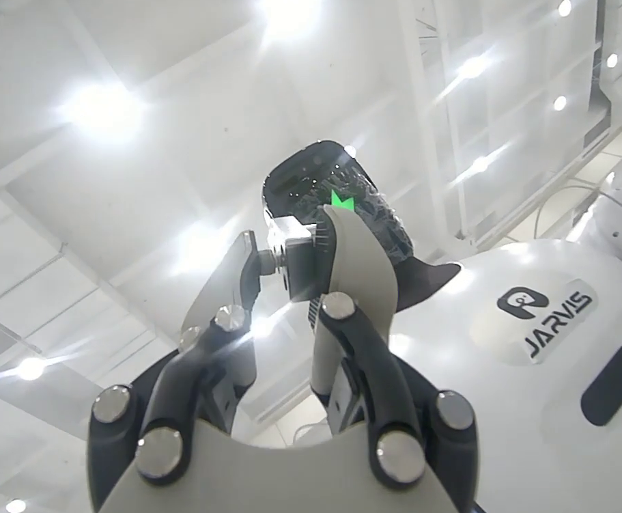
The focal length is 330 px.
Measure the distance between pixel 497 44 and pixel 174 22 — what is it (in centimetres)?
328.6

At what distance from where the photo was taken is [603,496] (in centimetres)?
21.7

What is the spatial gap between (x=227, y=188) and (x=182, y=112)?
2.912 feet

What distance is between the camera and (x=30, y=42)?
2.220 m

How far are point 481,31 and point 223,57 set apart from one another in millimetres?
2646

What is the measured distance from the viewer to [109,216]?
3.188 m

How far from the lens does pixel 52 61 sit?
2351 millimetres

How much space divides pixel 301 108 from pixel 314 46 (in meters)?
0.584

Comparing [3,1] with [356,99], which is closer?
[3,1]

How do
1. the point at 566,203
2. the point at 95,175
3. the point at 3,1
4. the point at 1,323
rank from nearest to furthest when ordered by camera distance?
the point at 3,1 < the point at 95,175 < the point at 1,323 < the point at 566,203

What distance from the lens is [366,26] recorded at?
119.09 inches

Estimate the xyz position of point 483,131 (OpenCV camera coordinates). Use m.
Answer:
(2.087, -1.497, 3.929)

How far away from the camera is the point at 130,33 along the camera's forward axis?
2.478 meters

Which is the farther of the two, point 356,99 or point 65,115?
point 356,99

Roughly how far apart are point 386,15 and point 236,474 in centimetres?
379.5

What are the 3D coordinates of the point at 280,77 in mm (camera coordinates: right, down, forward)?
(-239, -1760, 3037)

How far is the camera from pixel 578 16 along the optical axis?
11.684 feet

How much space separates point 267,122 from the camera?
321.9 centimetres

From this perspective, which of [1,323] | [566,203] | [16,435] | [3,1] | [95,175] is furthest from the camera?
[566,203]

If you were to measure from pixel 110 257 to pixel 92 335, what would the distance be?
43.35 inches

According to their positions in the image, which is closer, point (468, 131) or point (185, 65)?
point (185, 65)

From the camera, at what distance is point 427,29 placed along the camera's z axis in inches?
122.78

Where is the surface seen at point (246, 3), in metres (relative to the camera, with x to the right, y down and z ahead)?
(-0.537, -2.274, 2.664)
